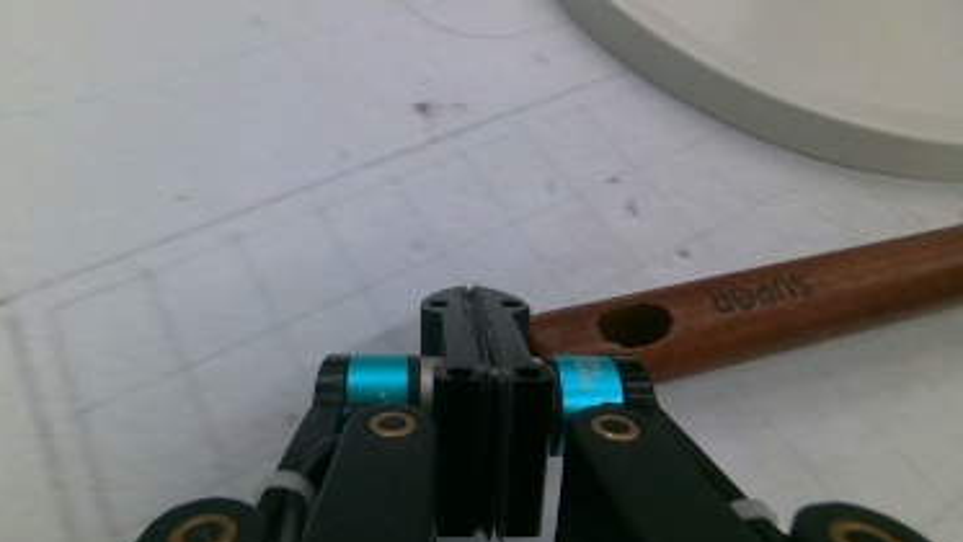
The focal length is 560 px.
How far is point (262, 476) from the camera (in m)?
0.102
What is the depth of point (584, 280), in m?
0.128
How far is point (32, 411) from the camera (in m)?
0.104
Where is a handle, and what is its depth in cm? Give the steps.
Location: (770, 303)
Edges: (744, 272), (761, 355)
Size in the image = √((761 - 744)² + (355 - 272)²) = 85 px
Physical size ≈ 1.7 cm
Depth = focal length · physical size / size in the image = 560 · 1.7 / 85 = 11.2 cm
